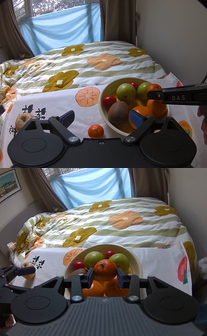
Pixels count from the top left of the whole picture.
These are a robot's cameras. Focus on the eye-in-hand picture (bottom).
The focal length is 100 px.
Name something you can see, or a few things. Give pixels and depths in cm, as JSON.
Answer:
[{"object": "small orange mandarin", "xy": [105, 270], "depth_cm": 13.3}, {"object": "cream ceramic bowl", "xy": [137, 263], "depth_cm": 21.6}]

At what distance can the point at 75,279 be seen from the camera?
3.44 inches

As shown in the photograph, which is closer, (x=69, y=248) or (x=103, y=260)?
(x=103, y=260)

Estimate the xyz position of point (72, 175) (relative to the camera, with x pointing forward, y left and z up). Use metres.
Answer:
(1.181, 0.525, 1.173)

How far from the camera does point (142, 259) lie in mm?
259

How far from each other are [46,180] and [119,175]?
122.8 cm

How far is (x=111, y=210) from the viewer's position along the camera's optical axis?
3.125 feet

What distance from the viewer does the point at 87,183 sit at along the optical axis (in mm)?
1274

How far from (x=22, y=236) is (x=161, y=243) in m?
1.396

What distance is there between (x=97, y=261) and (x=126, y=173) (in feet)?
4.761

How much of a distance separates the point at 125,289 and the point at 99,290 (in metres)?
0.051

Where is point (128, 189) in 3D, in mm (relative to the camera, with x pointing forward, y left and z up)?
(1273, -368, 889)

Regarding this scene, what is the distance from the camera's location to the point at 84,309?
4.6 centimetres

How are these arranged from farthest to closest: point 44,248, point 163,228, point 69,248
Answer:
point 163,228 → point 44,248 → point 69,248

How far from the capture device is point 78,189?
1.362m

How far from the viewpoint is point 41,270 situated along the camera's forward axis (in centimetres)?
32.6

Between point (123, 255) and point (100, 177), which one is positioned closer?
point (123, 255)

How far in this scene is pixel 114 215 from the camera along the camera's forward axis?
34.14 inches
